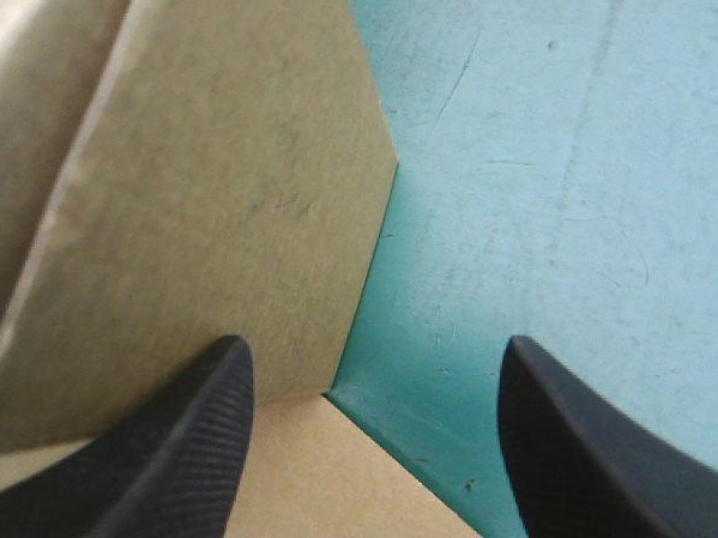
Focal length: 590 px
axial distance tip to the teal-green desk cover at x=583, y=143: 5.5 in
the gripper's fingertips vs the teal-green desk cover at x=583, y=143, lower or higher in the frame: lower
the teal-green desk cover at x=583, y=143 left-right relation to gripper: right
